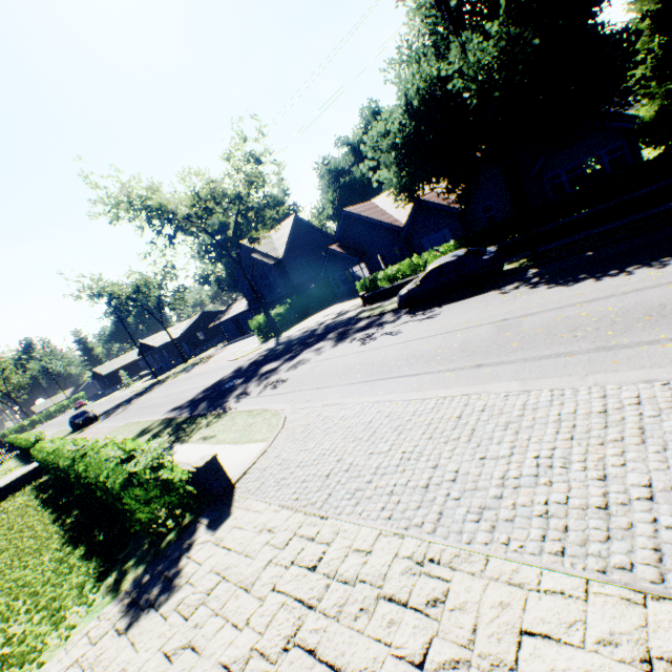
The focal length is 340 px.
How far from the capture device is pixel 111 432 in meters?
23.2

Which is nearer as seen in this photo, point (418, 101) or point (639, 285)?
point (639, 285)

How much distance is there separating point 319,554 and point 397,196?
22.5m

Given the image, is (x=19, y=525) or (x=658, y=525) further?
(x=19, y=525)

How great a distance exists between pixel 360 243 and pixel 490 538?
31.1 m

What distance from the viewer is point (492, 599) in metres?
3.26

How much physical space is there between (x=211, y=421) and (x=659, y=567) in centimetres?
1343

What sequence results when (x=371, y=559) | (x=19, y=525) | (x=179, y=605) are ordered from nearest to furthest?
(x=371, y=559) < (x=179, y=605) < (x=19, y=525)

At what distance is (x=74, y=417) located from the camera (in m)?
34.8

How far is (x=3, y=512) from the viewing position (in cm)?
1602

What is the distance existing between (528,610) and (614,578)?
803mm

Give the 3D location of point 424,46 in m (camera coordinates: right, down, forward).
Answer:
(4.40, -14.35, 16.67)

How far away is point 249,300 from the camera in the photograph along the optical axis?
46.3 meters

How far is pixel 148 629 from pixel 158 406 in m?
22.5

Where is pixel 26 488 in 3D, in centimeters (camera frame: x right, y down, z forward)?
(-1730, 855, 1880)

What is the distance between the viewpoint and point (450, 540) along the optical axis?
4035 millimetres

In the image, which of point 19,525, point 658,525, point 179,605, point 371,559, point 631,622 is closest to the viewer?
point 631,622

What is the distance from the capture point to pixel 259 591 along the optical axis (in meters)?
4.64

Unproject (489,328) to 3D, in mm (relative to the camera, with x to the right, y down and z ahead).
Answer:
(4374, -224, 9555)

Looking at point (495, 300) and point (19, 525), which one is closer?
point (495, 300)

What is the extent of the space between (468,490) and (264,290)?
39939mm

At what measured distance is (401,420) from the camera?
6996mm

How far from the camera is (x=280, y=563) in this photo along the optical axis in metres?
4.95
